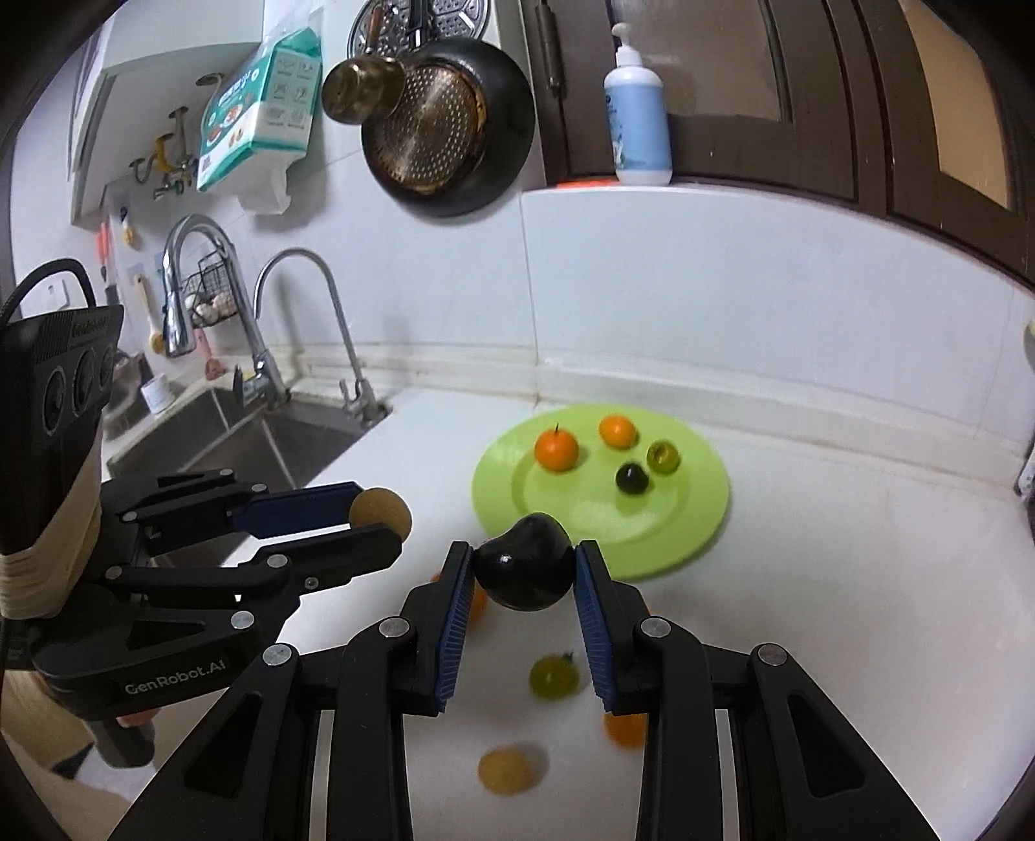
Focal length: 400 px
Counting pixel rows from the top of the image, which of the dark purple fruit at x=526, y=567 or the tap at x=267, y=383 has the lower row index?
The tap
Splitting the image down the middle, would the right piece hold less or more of the tap than the left piece?
Less
In a swap of the tap and the dark purple fruit at x=526, y=567, is the tap's trip across the image toward the right or left?
Right
If you set aside whichever of the tap and the dark purple fruit at x=526, y=567 is farther from the camera, is the dark purple fruit at x=526, y=567 what remains?
Yes
If the camera were focused on the dark purple fruit at x=526, y=567, would switching to the tap mean focusing nearer?
No
